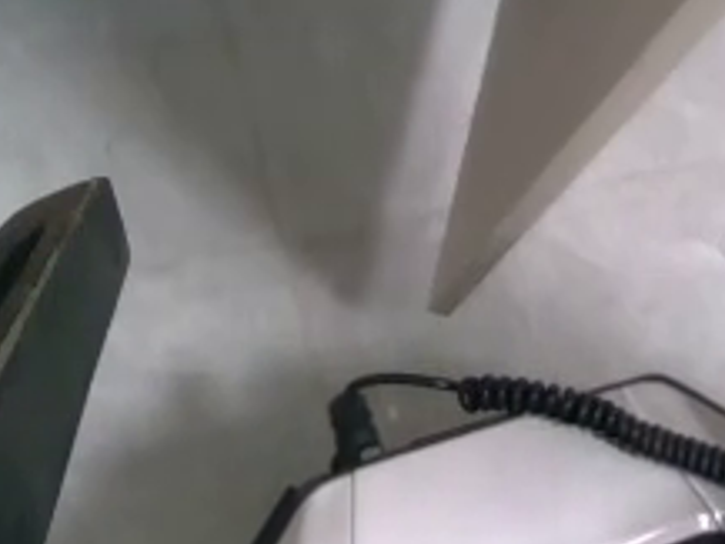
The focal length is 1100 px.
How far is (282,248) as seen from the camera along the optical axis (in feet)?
2.855

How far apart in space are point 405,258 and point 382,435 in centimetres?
29.5

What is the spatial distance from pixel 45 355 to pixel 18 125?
0.755 metres

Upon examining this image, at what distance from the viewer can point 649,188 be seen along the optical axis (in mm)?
969

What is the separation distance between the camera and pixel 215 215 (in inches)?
34.14

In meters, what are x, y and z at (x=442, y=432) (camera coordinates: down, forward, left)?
(0.088, 0.601, -0.045)

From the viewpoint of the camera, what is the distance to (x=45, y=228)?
0.502 ft

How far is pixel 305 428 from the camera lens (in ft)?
2.724

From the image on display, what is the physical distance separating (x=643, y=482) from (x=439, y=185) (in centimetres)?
37.1

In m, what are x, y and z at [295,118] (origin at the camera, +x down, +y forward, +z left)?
(-0.126, 0.906, 0.052)

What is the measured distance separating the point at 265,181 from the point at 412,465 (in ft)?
1.201

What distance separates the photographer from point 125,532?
78.0 centimetres

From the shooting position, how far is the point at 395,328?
0.871 m

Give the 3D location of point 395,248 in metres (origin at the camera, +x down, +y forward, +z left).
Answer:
(-0.019, 0.891, -0.030)

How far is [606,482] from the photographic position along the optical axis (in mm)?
603

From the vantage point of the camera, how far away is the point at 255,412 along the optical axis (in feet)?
2.710

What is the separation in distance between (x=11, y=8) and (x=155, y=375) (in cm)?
31.2

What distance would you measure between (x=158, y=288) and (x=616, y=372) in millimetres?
375
